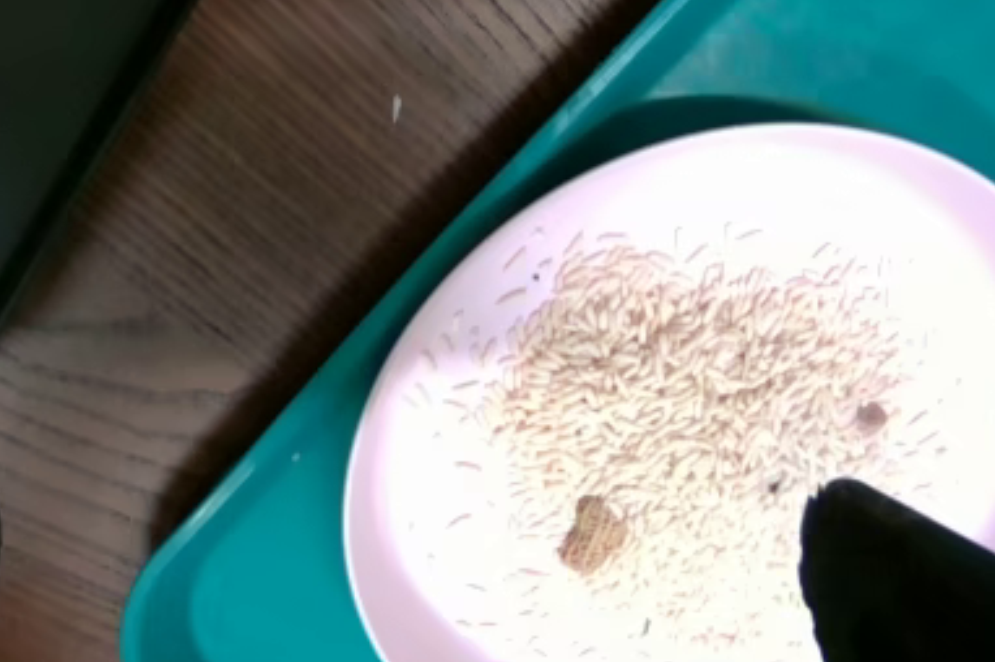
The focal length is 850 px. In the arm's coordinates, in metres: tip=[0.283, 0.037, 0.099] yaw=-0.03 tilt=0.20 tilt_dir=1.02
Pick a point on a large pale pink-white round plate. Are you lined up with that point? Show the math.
Large pale pink-white round plate: at (813, 186)
Spot straight below the gripper: (357, 228)
Gap right in the image ≈ 0.102 m
Gap up in the image ≈ 0.013 m
Image right, in the arm's axes = (cos(yaw), sin(yaw)) = (cos(-0.03), sin(-0.03)) = (1.000, -0.030)
Image up, in the arm's axes = (-sin(yaw), cos(yaw)) = (0.030, 1.000)
Move = gap right · image right + gap up · image up = 0.102 · (1.000, -0.030) + 0.013 · (0.030, 1.000) = (0.102, 0.010) m
Target = tip + move = (0.283, 0.037) + (0.102, 0.010) = (0.385, 0.047) m
Distance to move = √(0.102² + 0.010²) = 0.102 m
Lined up (within 0.02 m)? 0.102 ≥ 0.02, so no
